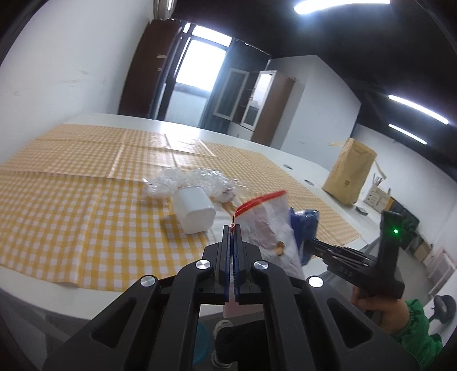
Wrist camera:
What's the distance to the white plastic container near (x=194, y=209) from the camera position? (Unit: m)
About 0.265 meters
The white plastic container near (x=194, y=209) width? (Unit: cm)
About 6.4 centimeters
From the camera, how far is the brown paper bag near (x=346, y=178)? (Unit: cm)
About 76.2 centimeters
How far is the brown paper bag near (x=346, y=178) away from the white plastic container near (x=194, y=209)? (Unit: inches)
About 32.5 inches
